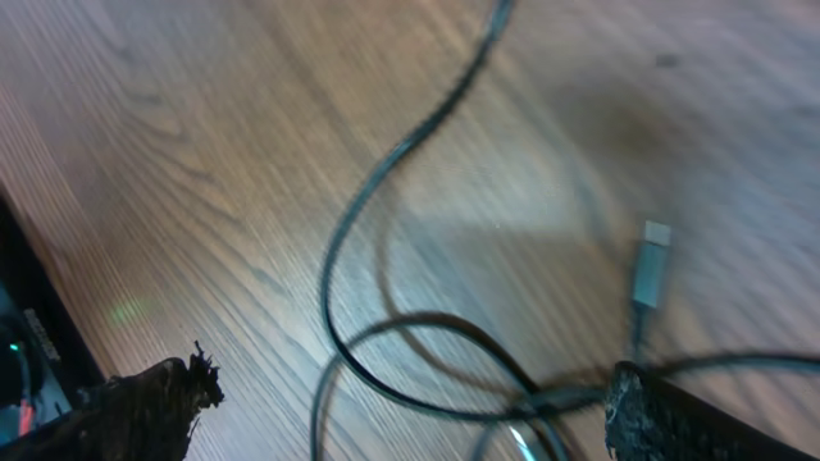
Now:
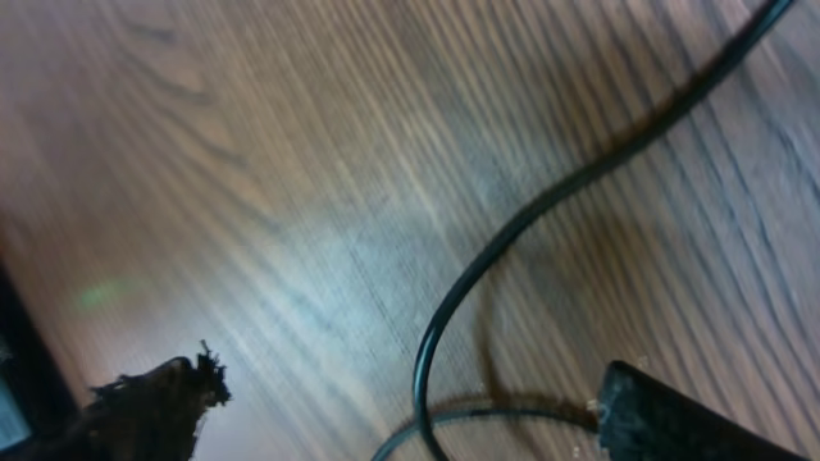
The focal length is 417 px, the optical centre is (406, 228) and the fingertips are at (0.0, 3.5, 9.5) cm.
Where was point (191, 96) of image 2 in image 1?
[174, 138]
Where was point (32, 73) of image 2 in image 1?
[68, 138]
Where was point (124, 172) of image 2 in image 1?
[135, 200]
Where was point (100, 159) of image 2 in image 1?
[118, 193]
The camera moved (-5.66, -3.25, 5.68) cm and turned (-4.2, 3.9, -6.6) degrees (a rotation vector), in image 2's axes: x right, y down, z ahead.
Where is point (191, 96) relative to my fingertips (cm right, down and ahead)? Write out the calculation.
In image 1: (174, 138)
Lens distortion: small
With the camera's turn undone = (174, 138) rotated by (4.2, -3.9, 6.6) degrees = (144, 71)
Shift in x = 144 − 191 = -47 px
Pixels from centre = 144 − 406 = -262 px
Depth = (focal length × move right − pixels from centre × move ahead) / shift = (417 × (-5.66) − (-262) × 5.68) / (-47) = (-2360.22 − (-1488.16)) / (-47) = -872.06 / (-47) = 18.6 cm
Right of the camera = (x − centre x) × depth / focal length = (191 − 406) × 18.6 / 417 = -9.6 cm
Down from the camera = (y − centre y) × depth / focal length = (96 − 228) × 18.6 / 417 = -5.9 cm
Offset = (right, down, depth) − fingertips = (-9.6, -5.9, 18.6) − (0.0, 3.5, 9.5) = (-9.6, -9.4, 9.1) cm
Between the fingers? no
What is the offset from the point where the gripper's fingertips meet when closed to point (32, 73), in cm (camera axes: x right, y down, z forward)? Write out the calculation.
In image 1: (68, 138)
Lens distortion: small, but the parallax is too slight for a reliable depth
Depth ≈ 21.6 cm
Right of the camera ≈ -19.6 cm
Down from the camera ≈ -8.1 cm
Offset = (right, down, depth) − fingertips = (-19.6, -8.1, 21.6) − (0.0, 3.5, 9.5) = (-19.6, -11.6, 12.1) cm
Between the fingers? no
